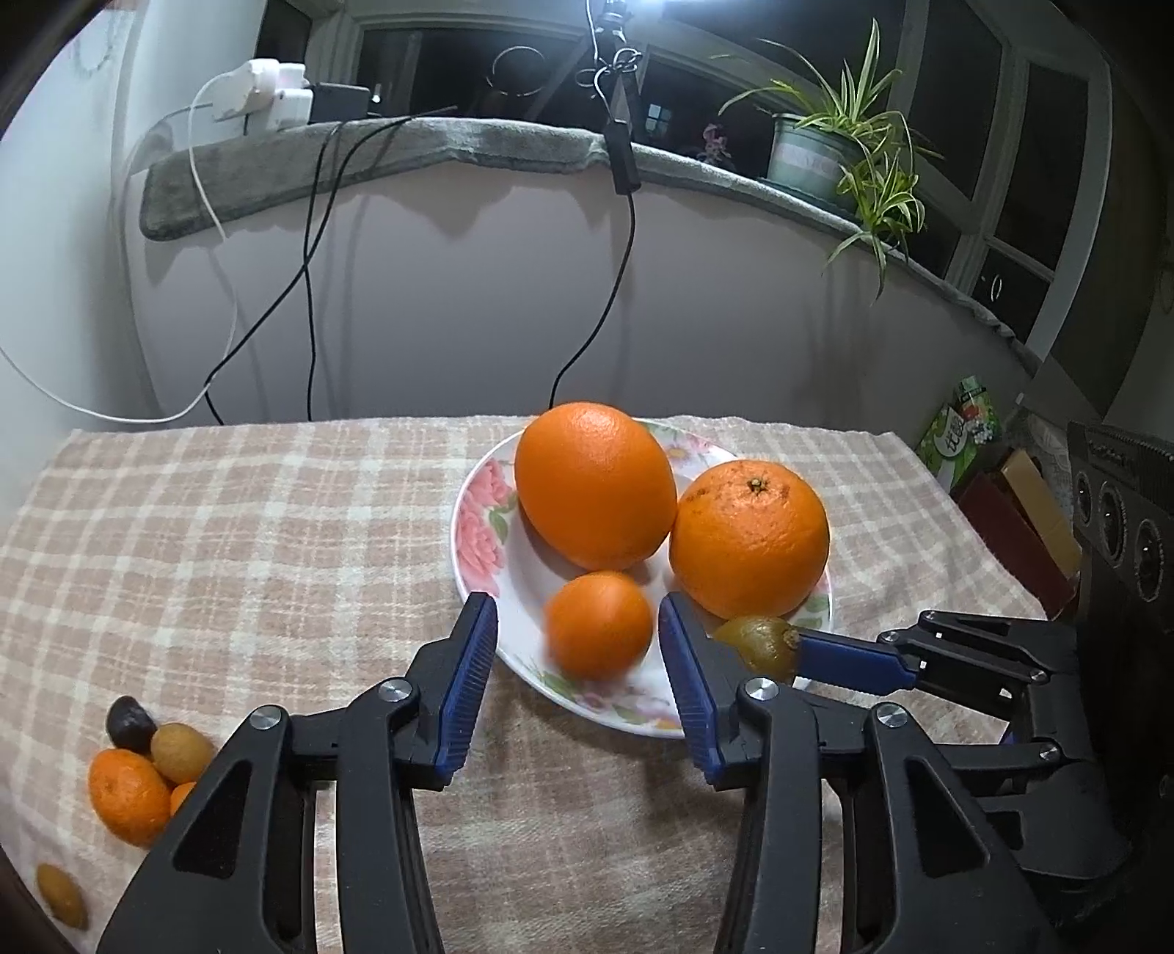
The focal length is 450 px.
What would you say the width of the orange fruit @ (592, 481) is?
63 mm.
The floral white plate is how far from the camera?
186 mm.
